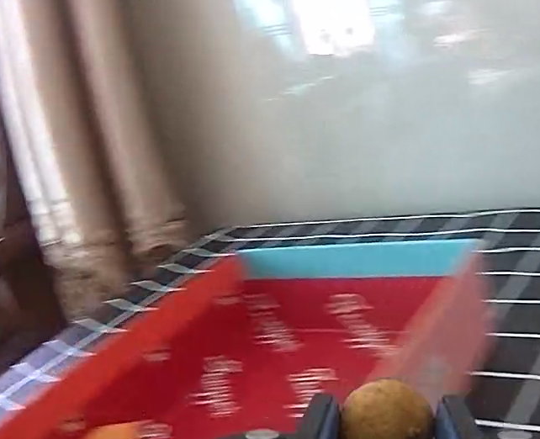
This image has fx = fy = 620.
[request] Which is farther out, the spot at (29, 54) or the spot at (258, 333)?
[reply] The spot at (29, 54) sits farther back.
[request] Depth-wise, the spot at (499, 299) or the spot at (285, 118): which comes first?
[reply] The spot at (499, 299) is in front.
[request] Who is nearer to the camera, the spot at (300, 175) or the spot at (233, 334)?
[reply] The spot at (233, 334).
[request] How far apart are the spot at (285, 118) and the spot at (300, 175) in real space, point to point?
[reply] 66 mm
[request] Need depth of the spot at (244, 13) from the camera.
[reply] Its depth is about 671 mm.
